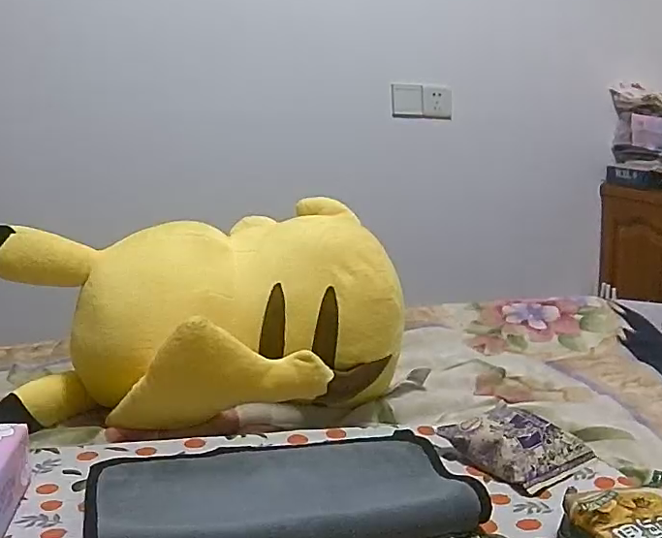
Tell me how far it is between pixel column 129, row 478 and pixel column 11, row 358.
A. 0.549 m
B. 1.198 m
-> A
Checking: how far is pixel column 457, row 104 from my camera right now?
A. 1.995 m
B. 3.580 m
C. 1.112 m
-> A
Tell me how far into the scene pixel column 330, row 243 sits, measured from the camera.
A. 0.413 m
B. 0.844 m
-> B
Please tell me the depth of pixel column 594, row 373 as seen from the camera.
A. 2.066 m
B. 1.020 m
-> B
Is pixel column 11, row 358 in excess of 0.6 m from the lens?
A. Yes
B. No
-> A
Checking: how far is pixel column 555, row 472 from my camera right now?
A. 0.292 m
B. 0.627 m
-> B
How much distance separates the camera from pixel column 129, row 478?
A. 0.275 m
B. 0.574 m
C. 0.132 m
D. 1.198 m
-> B
